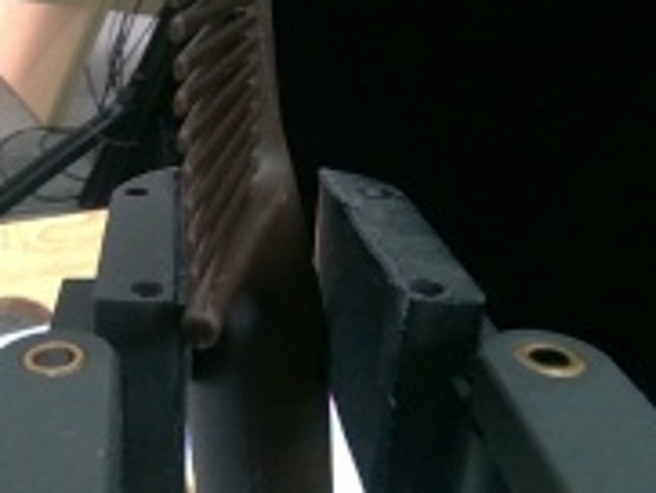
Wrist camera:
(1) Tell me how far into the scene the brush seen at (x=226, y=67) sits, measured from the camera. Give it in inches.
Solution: 3.5
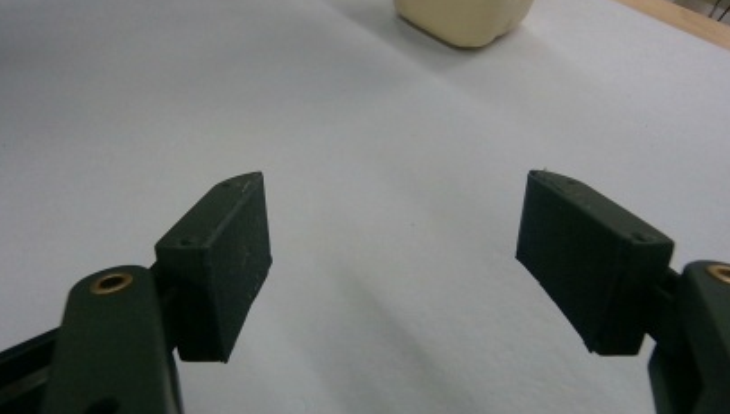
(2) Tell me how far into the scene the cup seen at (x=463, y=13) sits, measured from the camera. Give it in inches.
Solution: 9.8
